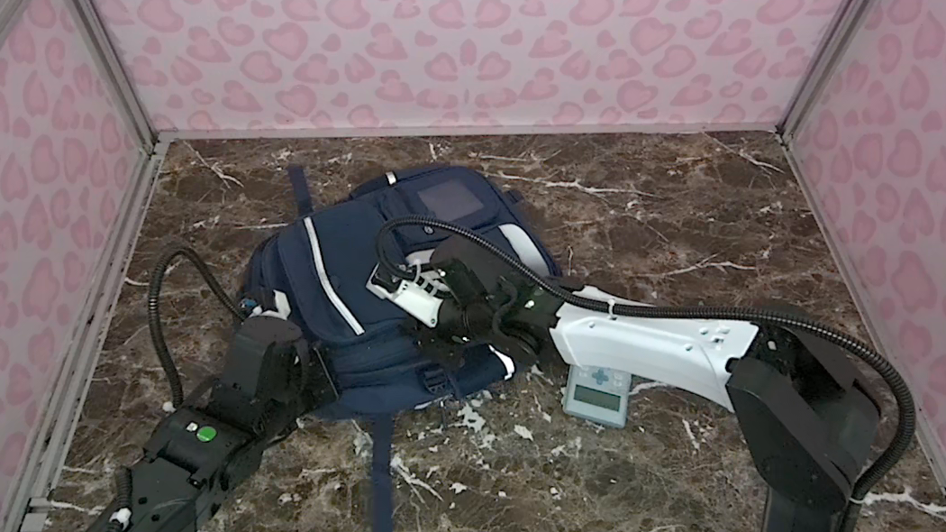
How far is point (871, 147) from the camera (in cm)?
106.1
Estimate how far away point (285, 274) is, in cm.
90.5
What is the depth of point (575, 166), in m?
1.19
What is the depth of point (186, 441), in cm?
57.3
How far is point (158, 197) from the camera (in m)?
1.15
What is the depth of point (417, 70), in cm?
116.7
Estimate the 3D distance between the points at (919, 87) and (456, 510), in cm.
86.5
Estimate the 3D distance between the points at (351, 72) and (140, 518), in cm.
80.9
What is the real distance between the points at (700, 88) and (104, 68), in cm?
102.4
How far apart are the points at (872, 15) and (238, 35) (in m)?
1.00
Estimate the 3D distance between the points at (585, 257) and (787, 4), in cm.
51.7
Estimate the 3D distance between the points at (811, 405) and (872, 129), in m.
0.73
